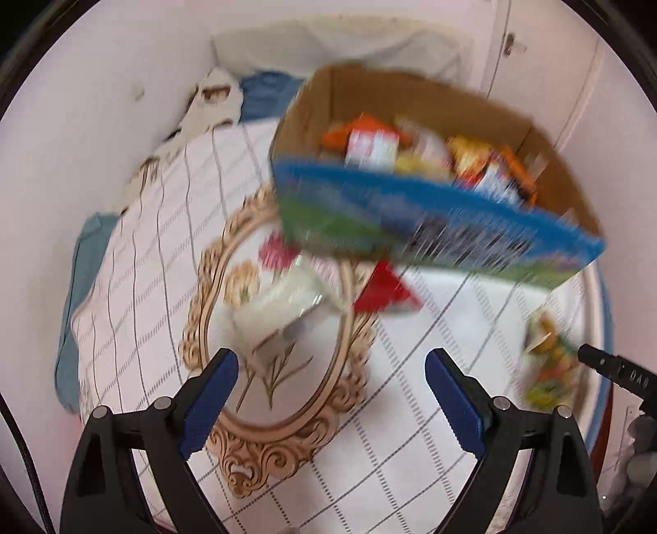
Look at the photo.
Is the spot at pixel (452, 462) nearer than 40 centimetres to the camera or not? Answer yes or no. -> yes
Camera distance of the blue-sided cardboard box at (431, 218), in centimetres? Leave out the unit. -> 16.8
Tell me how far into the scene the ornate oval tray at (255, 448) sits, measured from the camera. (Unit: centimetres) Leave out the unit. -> 19.7
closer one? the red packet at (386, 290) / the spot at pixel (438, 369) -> spot at pixel (438, 369)
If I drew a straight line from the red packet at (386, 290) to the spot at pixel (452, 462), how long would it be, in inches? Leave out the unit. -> 7.2
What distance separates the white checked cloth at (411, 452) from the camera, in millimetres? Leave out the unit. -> 181
